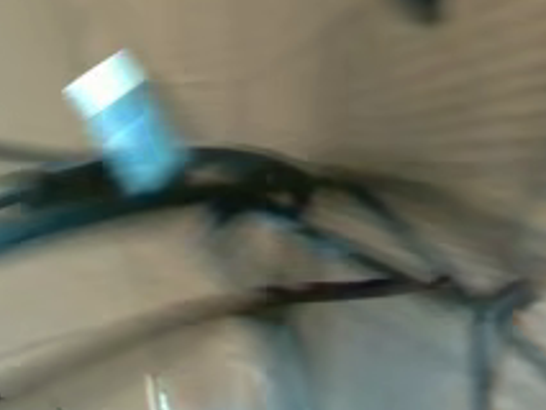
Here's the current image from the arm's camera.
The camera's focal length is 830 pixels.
- depth to the point at (x=6, y=283): 36.9 inches.
- depth to the point at (x=398, y=73): 11.8 inches.
- depth to the point at (x=57, y=352): 38.1 inches.
- depth to the point at (x=372, y=267): 14.4 inches.
- depth to the point at (x=1, y=47): 35.8 inches.
- depth to the point at (x=408, y=190): 12.4 inches.
